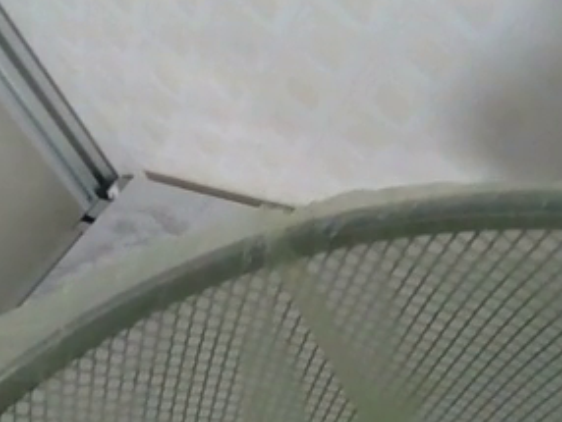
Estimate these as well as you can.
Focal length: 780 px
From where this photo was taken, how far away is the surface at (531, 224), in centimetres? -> 14.7 cm
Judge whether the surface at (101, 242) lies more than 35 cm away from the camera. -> Yes
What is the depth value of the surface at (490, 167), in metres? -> 0.445 m
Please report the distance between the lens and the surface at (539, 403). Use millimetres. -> 176 mm
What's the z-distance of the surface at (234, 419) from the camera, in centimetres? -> 18.5 cm
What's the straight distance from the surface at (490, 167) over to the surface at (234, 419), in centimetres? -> 30.0 cm
